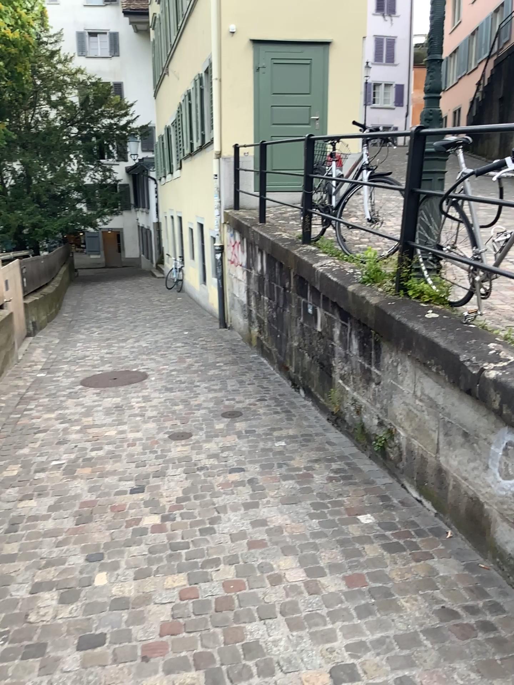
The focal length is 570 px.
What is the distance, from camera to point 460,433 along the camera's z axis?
9.03 feet

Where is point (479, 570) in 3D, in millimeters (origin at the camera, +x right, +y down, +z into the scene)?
(1000, 1053, 2549)

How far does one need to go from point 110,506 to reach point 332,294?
2.07 m

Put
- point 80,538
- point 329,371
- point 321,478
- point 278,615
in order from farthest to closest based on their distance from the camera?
point 329,371, point 321,478, point 80,538, point 278,615

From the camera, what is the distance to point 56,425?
478cm

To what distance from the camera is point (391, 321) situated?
3.28 metres

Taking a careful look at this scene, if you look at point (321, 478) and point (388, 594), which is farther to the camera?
point (321, 478)

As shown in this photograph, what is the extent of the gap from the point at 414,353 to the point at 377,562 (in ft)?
3.58

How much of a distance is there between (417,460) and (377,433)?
0.56 metres

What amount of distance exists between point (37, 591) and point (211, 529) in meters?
0.87

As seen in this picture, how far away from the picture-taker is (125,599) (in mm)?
2447

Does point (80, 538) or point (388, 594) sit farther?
point (80, 538)

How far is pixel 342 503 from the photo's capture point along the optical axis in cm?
323

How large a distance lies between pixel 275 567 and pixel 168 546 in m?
0.57

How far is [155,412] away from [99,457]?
0.99m

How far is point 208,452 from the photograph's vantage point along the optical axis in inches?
159

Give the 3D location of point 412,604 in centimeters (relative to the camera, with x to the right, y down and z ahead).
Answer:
(64, 110, 232)

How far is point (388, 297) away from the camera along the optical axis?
352 centimetres

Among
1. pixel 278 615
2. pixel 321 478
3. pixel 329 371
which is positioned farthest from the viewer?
pixel 329 371

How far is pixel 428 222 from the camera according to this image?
3.54 metres

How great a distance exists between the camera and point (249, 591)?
8.08 ft

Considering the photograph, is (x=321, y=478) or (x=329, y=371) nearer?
(x=321, y=478)

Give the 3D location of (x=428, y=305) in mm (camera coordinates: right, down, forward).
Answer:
(982, -170, 3242)
